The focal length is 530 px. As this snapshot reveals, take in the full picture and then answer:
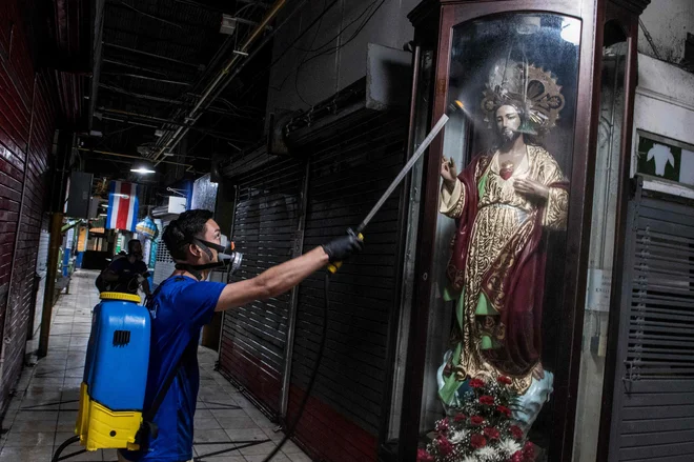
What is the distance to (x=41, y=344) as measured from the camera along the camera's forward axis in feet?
35.2

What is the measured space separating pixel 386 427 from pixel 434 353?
0.78m

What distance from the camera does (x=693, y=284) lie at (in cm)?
468

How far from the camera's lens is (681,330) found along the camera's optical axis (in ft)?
15.0

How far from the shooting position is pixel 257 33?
8.27 metres

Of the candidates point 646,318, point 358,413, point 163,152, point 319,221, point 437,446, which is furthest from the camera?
point 163,152

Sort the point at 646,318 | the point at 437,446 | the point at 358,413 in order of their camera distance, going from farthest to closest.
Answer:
the point at 358,413, the point at 646,318, the point at 437,446

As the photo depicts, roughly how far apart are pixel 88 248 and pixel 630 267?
53447 mm

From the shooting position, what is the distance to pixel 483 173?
4082 millimetres

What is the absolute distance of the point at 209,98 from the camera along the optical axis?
12.8 meters

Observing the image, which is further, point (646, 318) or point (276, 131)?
point (276, 131)

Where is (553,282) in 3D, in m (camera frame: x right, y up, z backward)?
(1.44, -0.36, -3.71)

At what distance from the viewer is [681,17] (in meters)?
5.00

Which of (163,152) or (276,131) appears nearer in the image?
(276,131)

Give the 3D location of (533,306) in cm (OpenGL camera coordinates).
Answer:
(133, -54, -379)

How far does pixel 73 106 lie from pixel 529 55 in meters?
8.22

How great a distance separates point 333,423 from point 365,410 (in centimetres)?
80

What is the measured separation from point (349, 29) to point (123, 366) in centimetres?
598

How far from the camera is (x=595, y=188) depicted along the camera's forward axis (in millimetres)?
3922

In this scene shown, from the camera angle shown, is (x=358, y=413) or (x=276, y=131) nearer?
(x=358, y=413)

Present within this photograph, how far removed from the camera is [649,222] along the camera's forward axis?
442 centimetres

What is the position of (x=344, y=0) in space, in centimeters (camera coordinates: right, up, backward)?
(-4, 335, -773)

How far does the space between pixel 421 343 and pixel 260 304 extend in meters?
5.50
